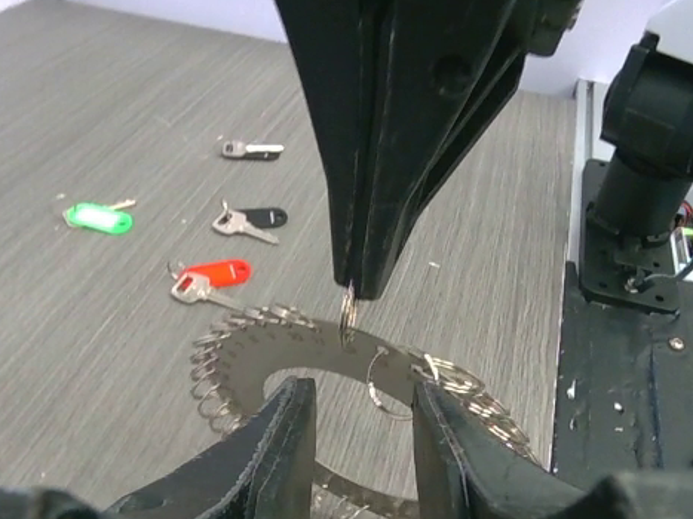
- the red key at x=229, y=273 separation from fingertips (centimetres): 27.6
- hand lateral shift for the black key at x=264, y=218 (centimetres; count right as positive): -8.1
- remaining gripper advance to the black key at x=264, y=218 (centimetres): 26.8
